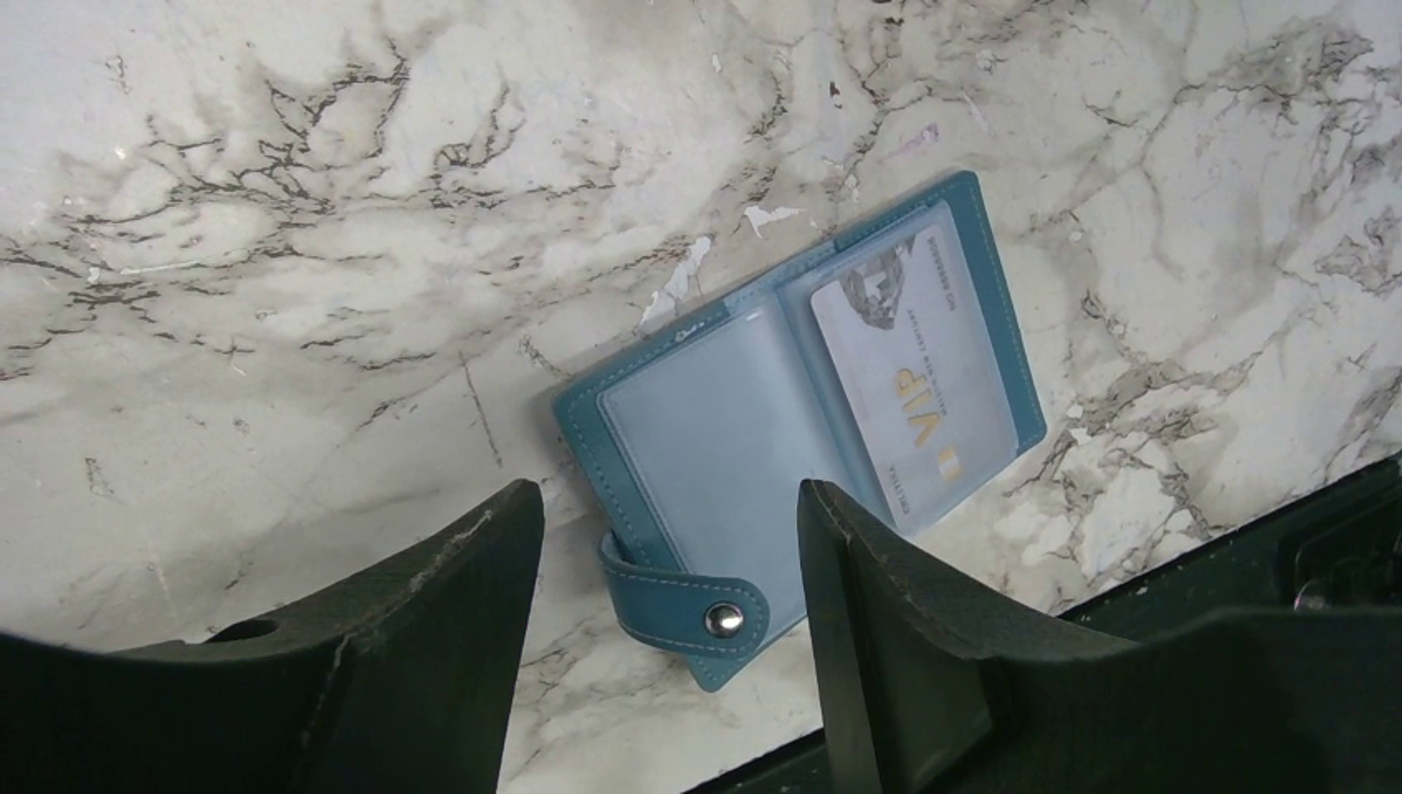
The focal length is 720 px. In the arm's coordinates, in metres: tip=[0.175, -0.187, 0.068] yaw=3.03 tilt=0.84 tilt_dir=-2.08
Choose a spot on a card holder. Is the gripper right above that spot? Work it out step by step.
Card holder: pixel (844, 376)
Where the gripper would land: (608, 456)
Offset right in the picture ≈ 0.073 m
Offset up in the picture ≈ 0.020 m
Picture right, in the arm's axes = (cos(yaw), sin(yaw)) = (cos(3.03), sin(3.03)) = (-0.994, 0.111)
Picture up, in the arm's axes = (-sin(yaw), cos(yaw)) = (-0.111, -0.994)
Move = offset right · picture right + offset up · picture up = 0.073 · (-0.994, 0.111) + 0.020 · (-0.111, -0.994) = (-0.075, -0.012) m
New position = tip + move = (0.175, -0.187) + (-0.075, -0.012) = (0.100, -0.199) m
Distance to move = √((-0.075)² + (-0.012)²) = 0.076 m
Lined up (within 0.02 m)? 0.076 ≥ 0.02, so no
